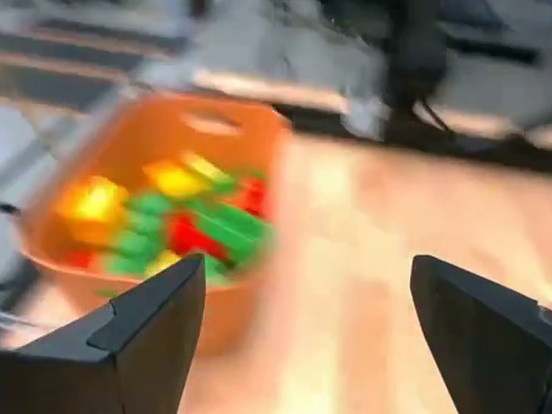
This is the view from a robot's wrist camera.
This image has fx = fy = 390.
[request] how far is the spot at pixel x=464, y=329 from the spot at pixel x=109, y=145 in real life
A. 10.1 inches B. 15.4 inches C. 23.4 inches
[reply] B
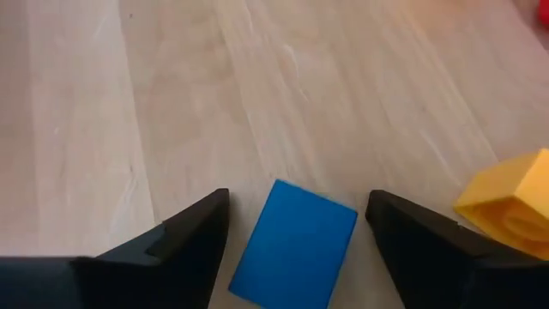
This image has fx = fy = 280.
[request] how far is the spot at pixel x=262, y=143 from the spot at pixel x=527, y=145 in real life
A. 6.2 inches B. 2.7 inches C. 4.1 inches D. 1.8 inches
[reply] C
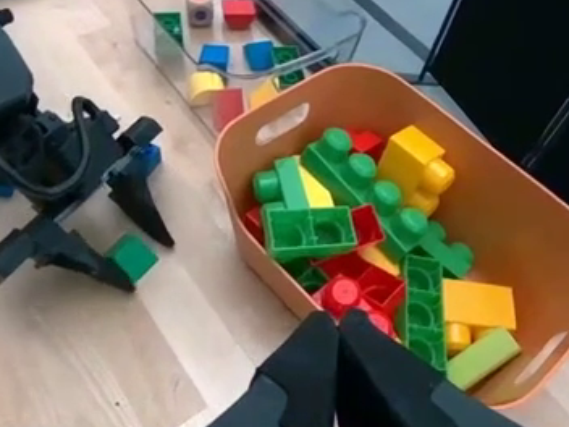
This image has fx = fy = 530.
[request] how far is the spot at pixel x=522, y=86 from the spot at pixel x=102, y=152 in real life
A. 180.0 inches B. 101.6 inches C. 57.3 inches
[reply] C
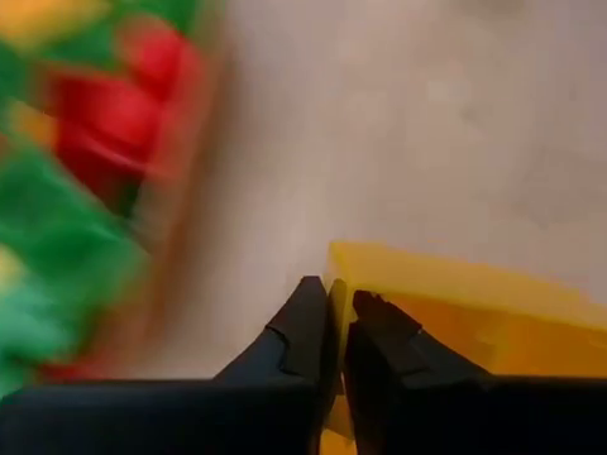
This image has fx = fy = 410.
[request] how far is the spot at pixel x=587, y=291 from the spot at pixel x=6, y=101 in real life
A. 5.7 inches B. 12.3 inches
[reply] B
